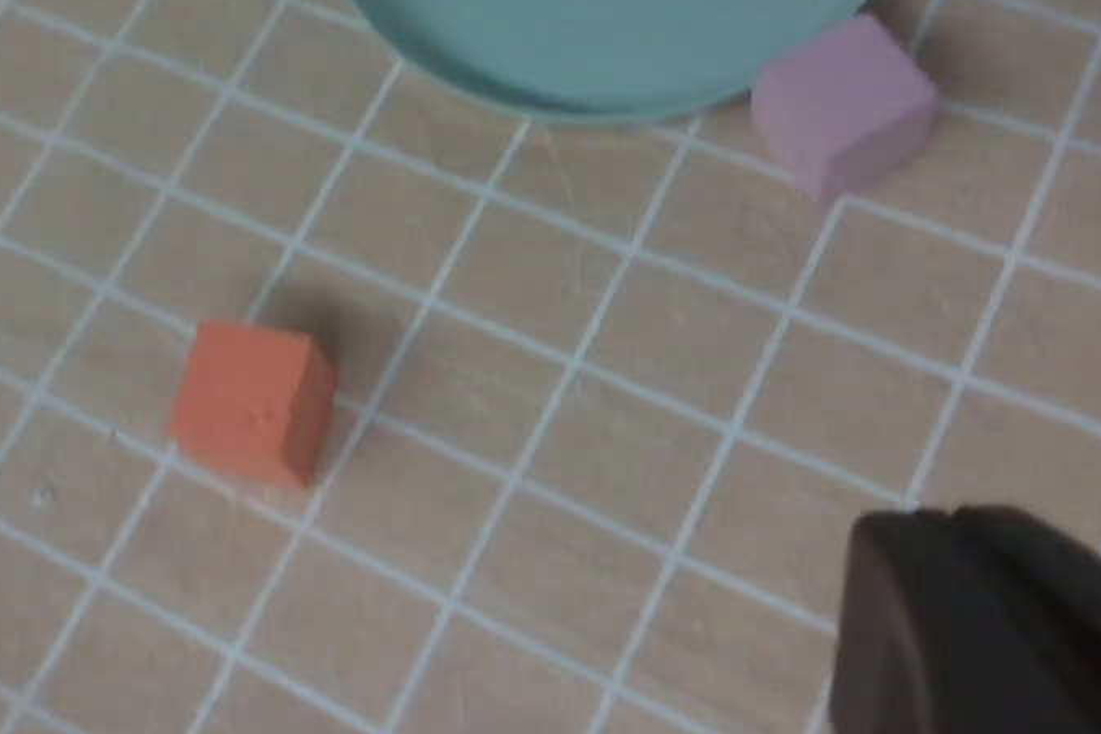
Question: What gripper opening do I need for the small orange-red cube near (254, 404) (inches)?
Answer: 1.8 in, roughly.

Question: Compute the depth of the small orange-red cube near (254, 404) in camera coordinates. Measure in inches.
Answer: Close to 16.0 in.

